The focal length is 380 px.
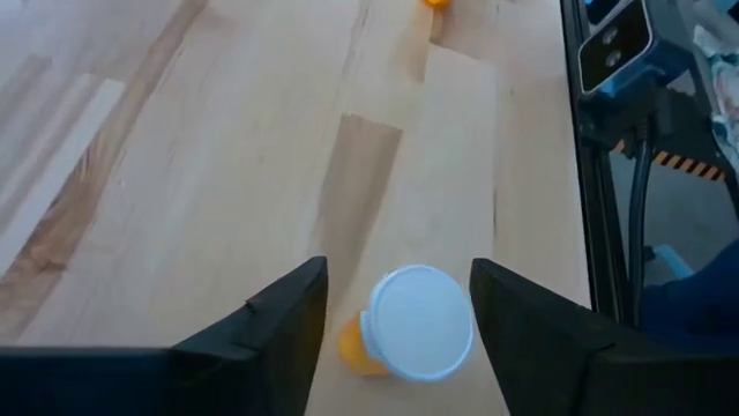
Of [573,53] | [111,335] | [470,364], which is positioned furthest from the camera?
[573,53]

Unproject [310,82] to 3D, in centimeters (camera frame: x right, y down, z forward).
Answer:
(-3.2, -6.7, 19.6)

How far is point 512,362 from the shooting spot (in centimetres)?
8.3

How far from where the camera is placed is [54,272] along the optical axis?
133 mm

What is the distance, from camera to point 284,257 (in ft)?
0.510

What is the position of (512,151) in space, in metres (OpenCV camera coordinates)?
(0.080, -0.034, 0.212)

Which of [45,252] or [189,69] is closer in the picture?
[45,252]

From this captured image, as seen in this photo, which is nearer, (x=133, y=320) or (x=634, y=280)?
(x=133, y=320)

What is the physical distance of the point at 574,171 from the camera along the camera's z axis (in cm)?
21.8

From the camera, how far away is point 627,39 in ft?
0.679

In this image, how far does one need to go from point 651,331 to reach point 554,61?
0.180 metres

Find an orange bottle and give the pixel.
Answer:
(404, 328)

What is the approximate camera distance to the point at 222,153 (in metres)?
0.168

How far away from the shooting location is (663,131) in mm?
199

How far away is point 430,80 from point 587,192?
11.0 cm

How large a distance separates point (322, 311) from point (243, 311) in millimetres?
30

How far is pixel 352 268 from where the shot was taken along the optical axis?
16.1 centimetres

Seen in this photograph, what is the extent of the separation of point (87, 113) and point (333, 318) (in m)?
0.137

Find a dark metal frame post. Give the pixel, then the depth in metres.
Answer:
(599, 175), 0.216 metres
